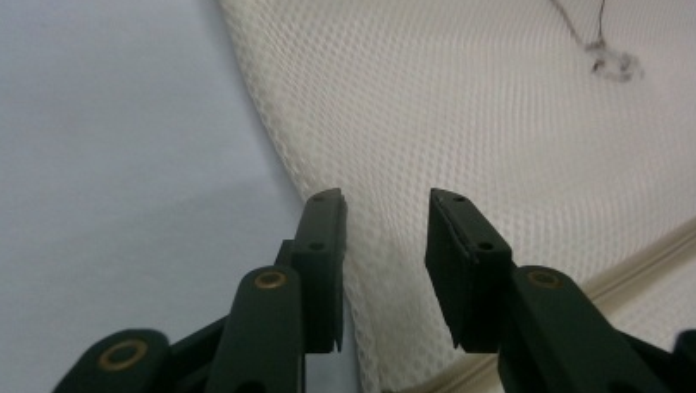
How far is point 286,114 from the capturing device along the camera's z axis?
0.141m

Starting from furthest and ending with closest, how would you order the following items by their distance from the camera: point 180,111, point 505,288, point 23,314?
point 180,111 > point 23,314 > point 505,288

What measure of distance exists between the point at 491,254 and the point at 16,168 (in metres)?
0.137

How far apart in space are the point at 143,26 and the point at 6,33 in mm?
41

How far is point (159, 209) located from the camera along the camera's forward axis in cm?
12.2

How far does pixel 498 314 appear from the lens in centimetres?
7.6

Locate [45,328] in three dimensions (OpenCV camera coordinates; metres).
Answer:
(-0.084, 0.037, 0.103)

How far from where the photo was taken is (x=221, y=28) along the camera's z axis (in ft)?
0.478

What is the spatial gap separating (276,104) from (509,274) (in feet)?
0.333

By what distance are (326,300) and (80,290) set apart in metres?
0.082

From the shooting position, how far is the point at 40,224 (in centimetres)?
11.1

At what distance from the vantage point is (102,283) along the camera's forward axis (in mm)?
111

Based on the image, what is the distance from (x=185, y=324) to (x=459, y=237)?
8.5cm

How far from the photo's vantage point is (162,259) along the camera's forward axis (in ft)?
0.385

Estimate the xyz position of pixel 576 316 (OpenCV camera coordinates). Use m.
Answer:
(0.037, 0.020, 0.060)

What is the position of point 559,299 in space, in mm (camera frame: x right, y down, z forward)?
(37, 18, 64)

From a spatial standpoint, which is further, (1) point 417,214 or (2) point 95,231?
(1) point 417,214

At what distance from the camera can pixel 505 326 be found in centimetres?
7.3

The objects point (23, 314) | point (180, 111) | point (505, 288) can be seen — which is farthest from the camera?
point (180, 111)

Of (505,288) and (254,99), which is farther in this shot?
(254,99)

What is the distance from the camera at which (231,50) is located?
0.468 feet

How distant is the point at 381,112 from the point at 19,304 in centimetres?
14.1
